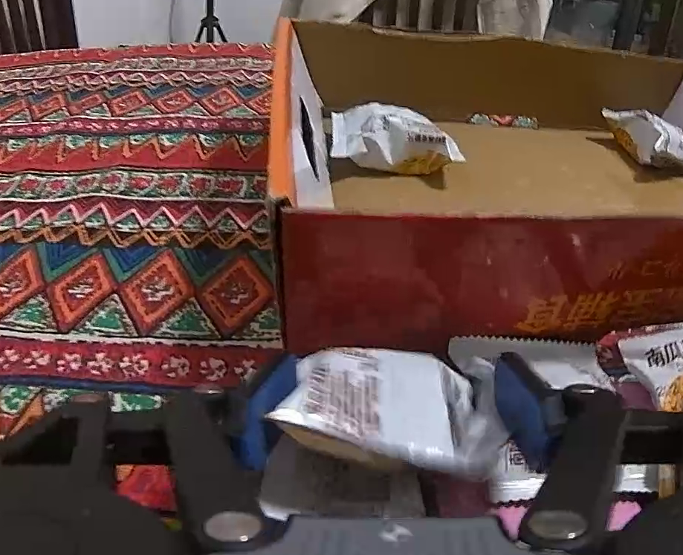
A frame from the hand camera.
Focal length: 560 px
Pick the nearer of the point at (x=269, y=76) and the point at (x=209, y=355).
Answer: the point at (x=209, y=355)
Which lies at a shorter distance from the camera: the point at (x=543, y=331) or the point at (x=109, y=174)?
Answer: the point at (x=543, y=331)
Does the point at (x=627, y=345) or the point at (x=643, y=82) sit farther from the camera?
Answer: the point at (x=643, y=82)
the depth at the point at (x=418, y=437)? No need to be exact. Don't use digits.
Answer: one hundred twenty-nine millimetres
